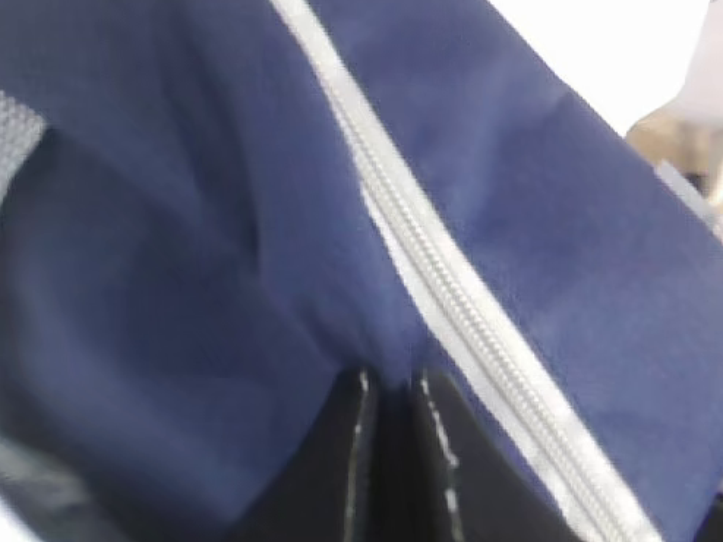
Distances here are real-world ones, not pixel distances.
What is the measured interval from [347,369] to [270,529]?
50 mm

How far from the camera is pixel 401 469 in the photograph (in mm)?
105

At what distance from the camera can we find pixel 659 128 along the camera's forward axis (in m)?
1.295

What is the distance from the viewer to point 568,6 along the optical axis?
42.3 cm

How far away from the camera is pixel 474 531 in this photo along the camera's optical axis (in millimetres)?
74

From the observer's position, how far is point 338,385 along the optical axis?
0.114 metres

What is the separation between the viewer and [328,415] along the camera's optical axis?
0.103 metres

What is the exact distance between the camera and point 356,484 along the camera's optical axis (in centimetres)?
8.5

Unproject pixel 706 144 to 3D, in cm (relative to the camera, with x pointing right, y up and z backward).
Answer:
(63.6, 23.4, -131.1)

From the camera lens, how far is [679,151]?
129.5 centimetres

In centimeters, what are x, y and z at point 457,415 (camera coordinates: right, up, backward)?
(1.3, -2.0, -10.1)

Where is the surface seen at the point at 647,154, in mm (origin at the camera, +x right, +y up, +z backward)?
(513, 209, -1276)

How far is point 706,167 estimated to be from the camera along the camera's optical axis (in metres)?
1.299
